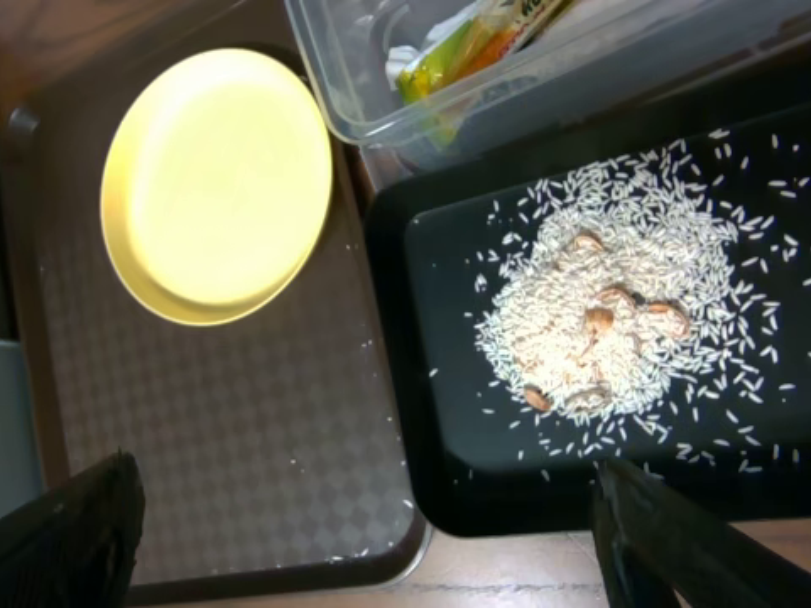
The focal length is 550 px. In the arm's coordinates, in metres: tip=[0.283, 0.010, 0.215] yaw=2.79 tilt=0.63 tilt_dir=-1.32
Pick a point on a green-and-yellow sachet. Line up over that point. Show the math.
Green-and-yellow sachet: at (475, 41)
Going straight down, the gripper lands at: (516, 394)
Error right in the picture ≈ -0.012 m
Error up in the picture ≈ 0.183 m
Picture right, in the arm's axes = (cos(yaw), sin(yaw)) = (cos(2.79), sin(2.79)) = (-0.939, 0.344)
Picture up, in the arm's axes = (-sin(yaw), cos(yaw)) = (-0.344, -0.939)
Move = error right × picture right + error up × picture up = -0.012 × (-0.939, 0.344) + 0.183 × (-0.344, -0.939) = (-0.052, -0.176) m
New position = tip + move = (0.283, 0.010) + (-0.052, -0.176) = (0.231, -0.166) m
Length of the move = √((-0.052)² + (-0.176)²) = 0.184 m
Lined up before the move (within 0.02 m)? 0.184 ≥ 0.02, so no
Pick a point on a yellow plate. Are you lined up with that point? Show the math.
Yellow plate: at (217, 183)
Going straight down, the gripper lands at: (516, 394)
Error right in the picture ≈ -0.198 m
Error up in the picture ≈ 0.138 m
Picture right, in the arm's axes = (cos(yaw), sin(yaw)) = (cos(2.79), sin(2.79)) = (-0.939, 0.344)
Picture up, in the arm's axes = (-sin(yaw), cos(yaw)) = (-0.344, -0.939)
Move = error right × picture right + error up × picture up = -0.198 × (-0.939, 0.344) + 0.138 × (-0.344, -0.939) = (0.138, -0.198) m
New position = tip + move = (0.283, 0.010) + (0.138, -0.198) = (0.421, -0.188) m
Length of the move = √(0.138² + (-0.198)²) = 0.241 m
Lined up (within 0.02 m)? 0.241 ≥ 0.02, so no
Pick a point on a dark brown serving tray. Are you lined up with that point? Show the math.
Dark brown serving tray: at (230, 441)
Going straight down, the gripper lands at: (516, 394)
Error right in the picture ≈ -0.186 m
Error up in the picture ≈ -0.038 m
Picture right, in the arm's axes = (cos(yaw), sin(yaw)) = (cos(2.79), sin(2.79)) = (-0.939, 0.344)
Picture up, in the arm's axes = (-sin(yaw), cos(yaw)) = (-0.344, -0.939)
Move = error right × picture right + error up × picture up = -0.186 × (-0.939, 0.344) + (-0.038) × (-0.344, -0.939) = (0.188, -0.028) m
New position = tip + move = (0.283, 0.010) + (0.188, -0.028) = (0.471, -0.018) m
Length of the move = √(0.188² + (-0.028)²) = 0.190 m
Lined up (within 0.02 m)? 0.190 ≥ 0.02, so no
